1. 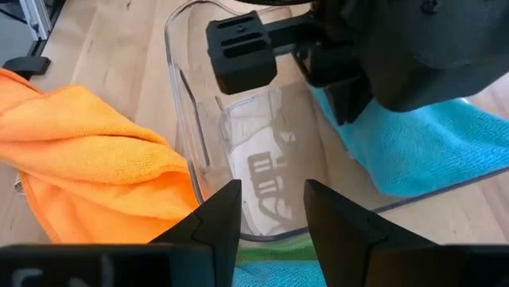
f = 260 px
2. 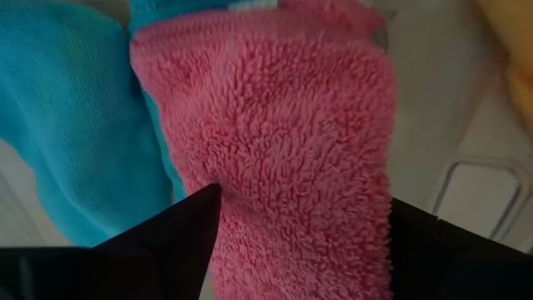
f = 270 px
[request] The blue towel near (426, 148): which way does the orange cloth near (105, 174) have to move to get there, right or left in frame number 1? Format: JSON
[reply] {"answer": "right"}
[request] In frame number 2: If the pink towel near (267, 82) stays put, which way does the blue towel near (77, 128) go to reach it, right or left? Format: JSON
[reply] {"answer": "right"}
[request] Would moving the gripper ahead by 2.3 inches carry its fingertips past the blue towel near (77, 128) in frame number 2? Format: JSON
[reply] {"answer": true}
